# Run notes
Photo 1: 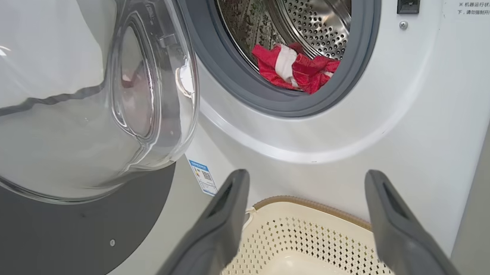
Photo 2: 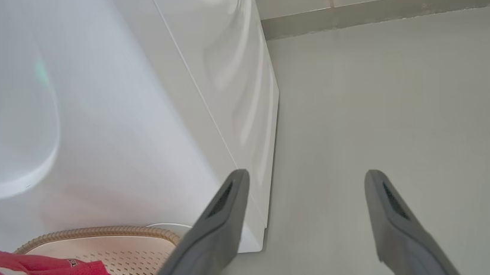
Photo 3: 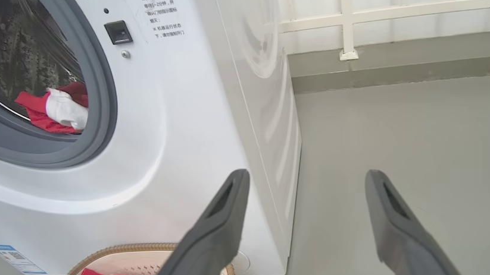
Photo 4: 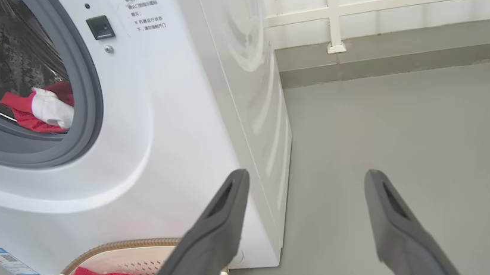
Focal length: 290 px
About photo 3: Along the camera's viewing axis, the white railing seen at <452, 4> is 1.042 m out.
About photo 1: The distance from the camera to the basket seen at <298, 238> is 0.590 m.
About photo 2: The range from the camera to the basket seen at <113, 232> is 0.432 m.
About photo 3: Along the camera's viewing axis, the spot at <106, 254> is 0.547 m out.
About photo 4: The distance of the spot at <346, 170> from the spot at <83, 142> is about 0.573 m.
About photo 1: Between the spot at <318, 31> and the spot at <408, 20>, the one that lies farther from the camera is the spot at <318, 31>.
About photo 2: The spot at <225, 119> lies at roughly 0.389 m from the camera.
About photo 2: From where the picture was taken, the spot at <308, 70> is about 0.876 m away.
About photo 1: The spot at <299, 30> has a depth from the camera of 0.814 m.
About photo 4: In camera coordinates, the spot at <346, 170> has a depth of 0.740 m.
